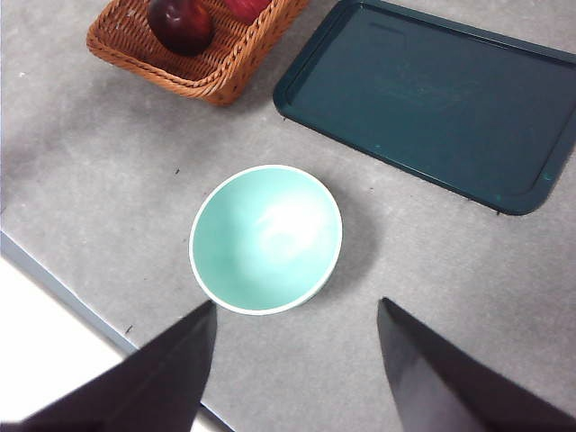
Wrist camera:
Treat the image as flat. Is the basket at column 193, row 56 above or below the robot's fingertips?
above
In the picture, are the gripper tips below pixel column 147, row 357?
no
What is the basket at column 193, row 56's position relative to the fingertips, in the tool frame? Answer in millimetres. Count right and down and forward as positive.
[-114, -73, +390]
